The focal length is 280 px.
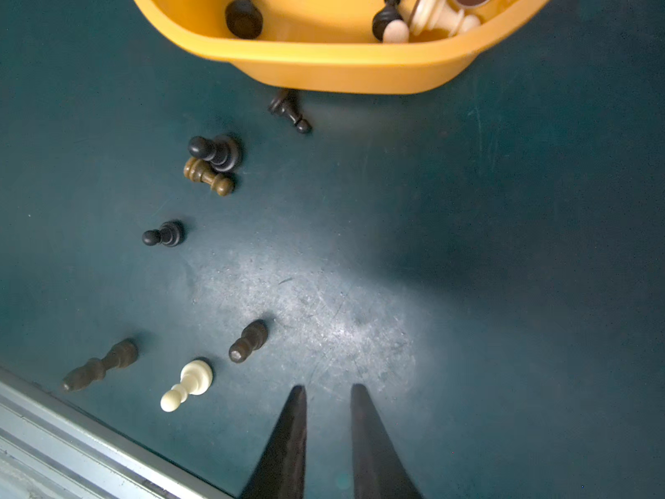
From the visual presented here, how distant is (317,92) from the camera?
16.4 cm

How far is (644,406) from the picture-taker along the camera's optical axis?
159mm

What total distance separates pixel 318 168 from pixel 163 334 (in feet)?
0.518

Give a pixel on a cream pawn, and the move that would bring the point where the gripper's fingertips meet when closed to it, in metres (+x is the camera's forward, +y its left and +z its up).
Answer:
(188,385), offset (0.086, 0.092, -0.035)

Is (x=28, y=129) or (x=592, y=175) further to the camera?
(x=28, y=129)

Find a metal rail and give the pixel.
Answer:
(24, 427)

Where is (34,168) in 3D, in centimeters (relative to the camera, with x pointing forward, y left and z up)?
(19.8, 22.6, 5.7)

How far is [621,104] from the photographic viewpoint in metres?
0.144

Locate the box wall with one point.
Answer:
[340,77]

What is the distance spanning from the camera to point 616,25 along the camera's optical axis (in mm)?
141

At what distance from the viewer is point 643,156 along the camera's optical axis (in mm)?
146

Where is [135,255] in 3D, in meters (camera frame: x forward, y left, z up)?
(0.194, 0.143, -0.004)

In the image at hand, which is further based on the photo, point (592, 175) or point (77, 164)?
point (77, 164)

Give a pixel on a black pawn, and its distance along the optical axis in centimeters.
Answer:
(164,234), 17.6 centimeters

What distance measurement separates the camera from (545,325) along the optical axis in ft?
0.529

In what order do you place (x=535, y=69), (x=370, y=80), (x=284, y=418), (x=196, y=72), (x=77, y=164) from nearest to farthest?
(x=284, y=418) < (x=370, y=80) < (x=535, y=69) < (x=196, y=72) < (x=77, y=164)

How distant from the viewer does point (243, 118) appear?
0.562 ft

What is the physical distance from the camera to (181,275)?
19.1 centimetres

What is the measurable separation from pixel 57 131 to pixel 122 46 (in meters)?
0.078

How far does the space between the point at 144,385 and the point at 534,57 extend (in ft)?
1.036

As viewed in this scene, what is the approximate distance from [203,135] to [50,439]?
269 millimetres
